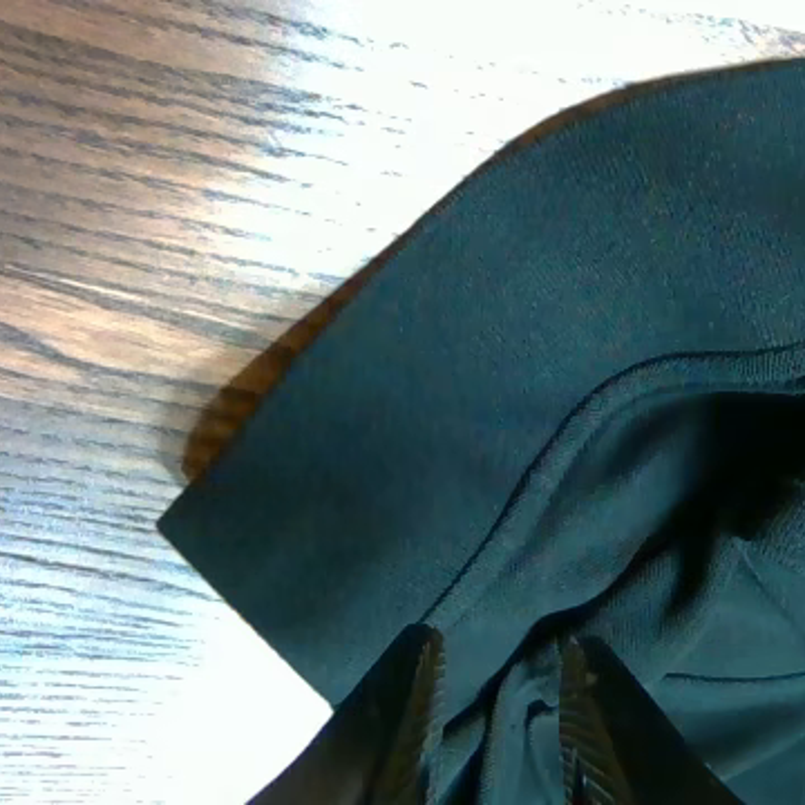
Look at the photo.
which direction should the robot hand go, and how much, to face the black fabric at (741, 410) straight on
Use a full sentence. The move is 5.2 cm to the right and 0.1 cm up.
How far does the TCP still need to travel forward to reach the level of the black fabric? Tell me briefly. It's 7.2 cm.
